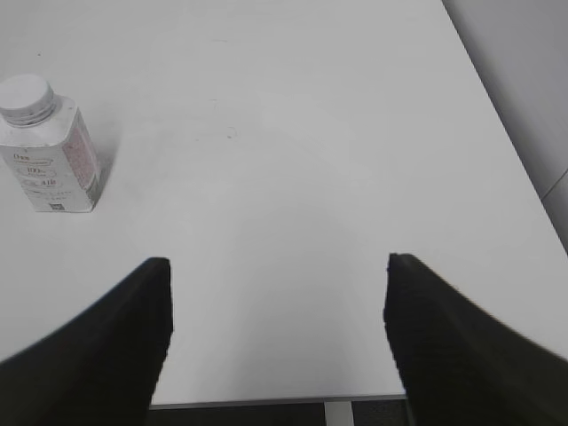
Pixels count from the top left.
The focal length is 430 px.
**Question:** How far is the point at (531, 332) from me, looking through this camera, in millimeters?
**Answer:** 357 mm

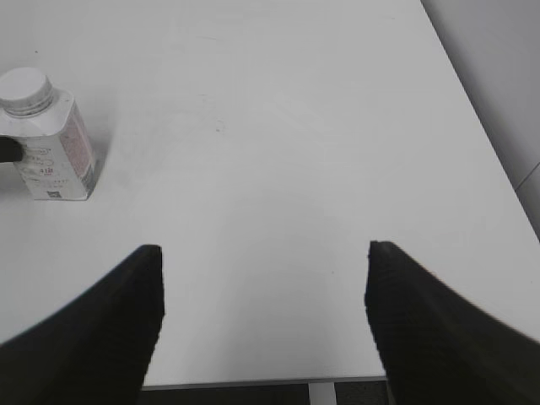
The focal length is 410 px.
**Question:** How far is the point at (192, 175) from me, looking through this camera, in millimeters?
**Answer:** 428 mm

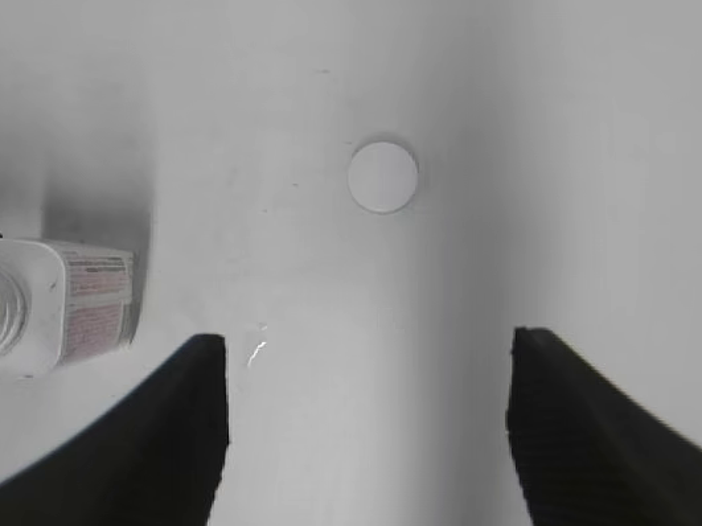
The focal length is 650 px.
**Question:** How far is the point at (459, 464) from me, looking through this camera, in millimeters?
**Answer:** 351 mm

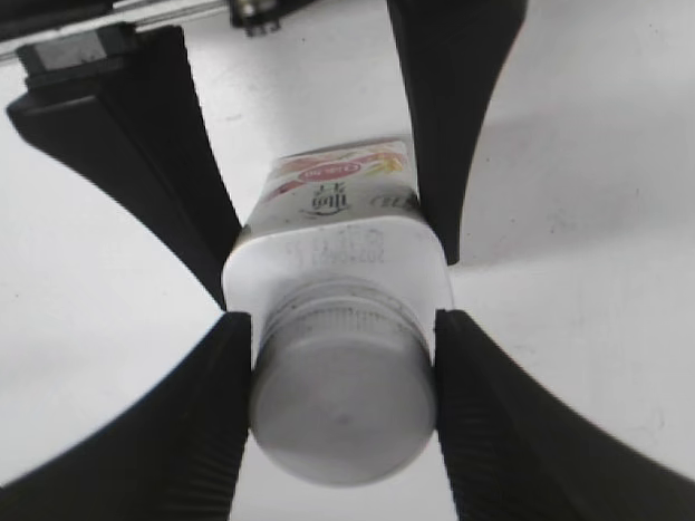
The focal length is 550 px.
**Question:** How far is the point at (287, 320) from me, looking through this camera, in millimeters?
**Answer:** 114 mm

